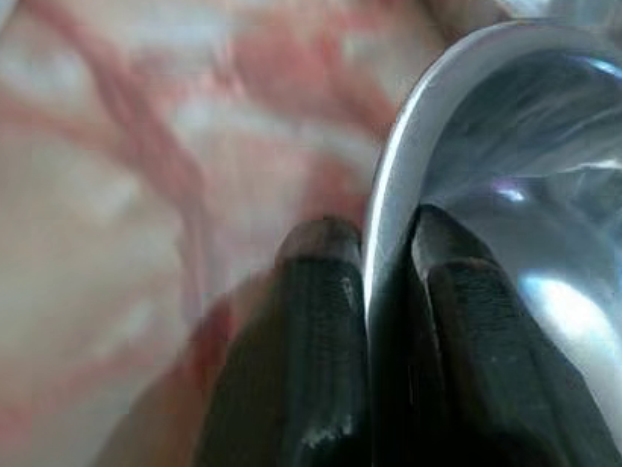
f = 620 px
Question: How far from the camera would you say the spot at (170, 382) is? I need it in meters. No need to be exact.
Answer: Around 0.12 meters.

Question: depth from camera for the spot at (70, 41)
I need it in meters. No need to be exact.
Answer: It's 0.15 meters away.

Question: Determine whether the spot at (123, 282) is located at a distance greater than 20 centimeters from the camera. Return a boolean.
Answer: False

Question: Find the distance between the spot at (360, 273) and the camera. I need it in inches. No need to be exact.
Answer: 3 inches, roughly.

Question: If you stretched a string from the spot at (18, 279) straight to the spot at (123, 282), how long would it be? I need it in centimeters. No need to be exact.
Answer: approx 2 centimeters

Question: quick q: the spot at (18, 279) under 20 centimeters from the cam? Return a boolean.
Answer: True

